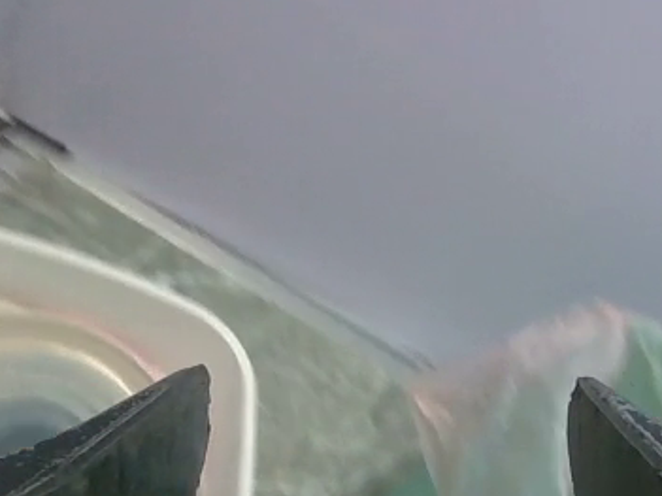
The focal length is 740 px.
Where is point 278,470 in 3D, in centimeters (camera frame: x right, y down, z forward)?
(-4.0, 17.0, 56.1)

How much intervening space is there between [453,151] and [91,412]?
314mm

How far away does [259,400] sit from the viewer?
23.28 inches

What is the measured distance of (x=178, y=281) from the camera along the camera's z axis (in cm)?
62.1

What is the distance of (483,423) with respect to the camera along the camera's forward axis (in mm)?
412

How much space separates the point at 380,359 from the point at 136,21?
0.347 metres

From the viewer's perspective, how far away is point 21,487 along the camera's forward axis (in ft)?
0.292

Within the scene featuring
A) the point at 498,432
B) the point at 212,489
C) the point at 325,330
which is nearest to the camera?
the point at 498,432

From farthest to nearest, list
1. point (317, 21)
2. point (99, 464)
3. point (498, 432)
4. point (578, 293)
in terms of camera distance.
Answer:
point (578, 293), point (317, 21), point (498, 432), point (99, 464)

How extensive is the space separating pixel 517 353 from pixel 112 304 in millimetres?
268

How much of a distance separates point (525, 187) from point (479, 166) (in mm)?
39

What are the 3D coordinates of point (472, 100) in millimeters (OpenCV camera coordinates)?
(102, -105, 530)

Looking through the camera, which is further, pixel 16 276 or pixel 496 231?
pixel 496 231

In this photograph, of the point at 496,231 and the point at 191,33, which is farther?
the point at 496,231

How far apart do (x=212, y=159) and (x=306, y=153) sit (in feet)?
0.273

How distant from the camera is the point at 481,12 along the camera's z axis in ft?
1.597

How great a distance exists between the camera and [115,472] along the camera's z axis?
0.107 meters

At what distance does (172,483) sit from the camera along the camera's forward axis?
0.130m

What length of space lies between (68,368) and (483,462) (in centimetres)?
28.2

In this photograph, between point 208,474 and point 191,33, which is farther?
point 191,33

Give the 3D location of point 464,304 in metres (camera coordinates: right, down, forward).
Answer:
(0.123, 0.052, 0.665)

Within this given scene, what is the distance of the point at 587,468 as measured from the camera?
4.85 inches

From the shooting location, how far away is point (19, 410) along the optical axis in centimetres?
47.4
